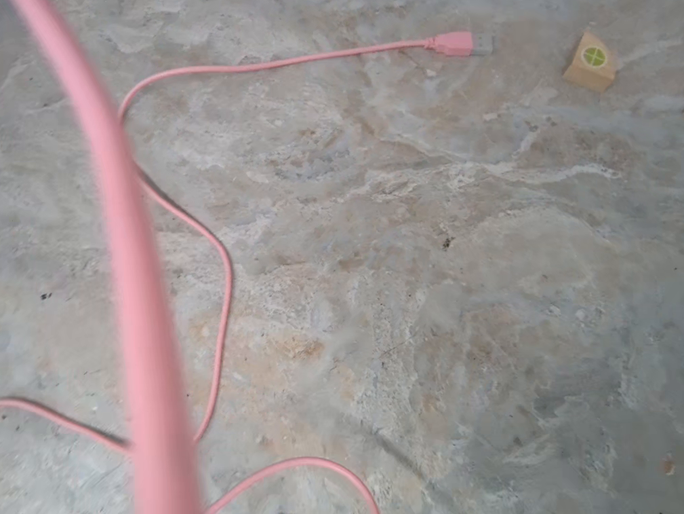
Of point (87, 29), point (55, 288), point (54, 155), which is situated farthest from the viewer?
point (87, 29)

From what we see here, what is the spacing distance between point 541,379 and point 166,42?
0.356m

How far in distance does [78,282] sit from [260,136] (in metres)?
0.162

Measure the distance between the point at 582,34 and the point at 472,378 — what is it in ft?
0.880

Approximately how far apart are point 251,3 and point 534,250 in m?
0.281

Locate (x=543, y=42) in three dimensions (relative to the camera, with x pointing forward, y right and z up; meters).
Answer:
(0.390, 0.149, 0.152)

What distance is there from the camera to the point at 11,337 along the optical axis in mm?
274

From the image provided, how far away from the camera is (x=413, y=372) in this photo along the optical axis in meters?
0.299

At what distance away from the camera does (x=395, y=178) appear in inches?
13.39

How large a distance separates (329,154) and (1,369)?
26.3cm

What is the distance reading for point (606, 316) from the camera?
32.6cm

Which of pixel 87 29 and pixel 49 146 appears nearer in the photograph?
pixel 49 146

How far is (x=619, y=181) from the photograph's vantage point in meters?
0.358

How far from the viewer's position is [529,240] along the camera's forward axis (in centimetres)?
33.7

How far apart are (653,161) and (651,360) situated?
0.439 feet

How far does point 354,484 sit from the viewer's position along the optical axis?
0.898 feet

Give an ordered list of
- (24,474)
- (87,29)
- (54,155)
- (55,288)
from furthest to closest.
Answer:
(87,29) > (54,155) > (55,288) > (24,474)

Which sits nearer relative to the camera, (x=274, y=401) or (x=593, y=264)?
(x=274, y=401)

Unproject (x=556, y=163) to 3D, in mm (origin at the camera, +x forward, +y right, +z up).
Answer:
(358, 148, 60)

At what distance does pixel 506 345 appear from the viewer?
311 mm

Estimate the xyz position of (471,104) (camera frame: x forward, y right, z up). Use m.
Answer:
(0.366, 0.091, 0.104)

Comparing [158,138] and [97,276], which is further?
[158,138]

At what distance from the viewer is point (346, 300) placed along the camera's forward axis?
308mm
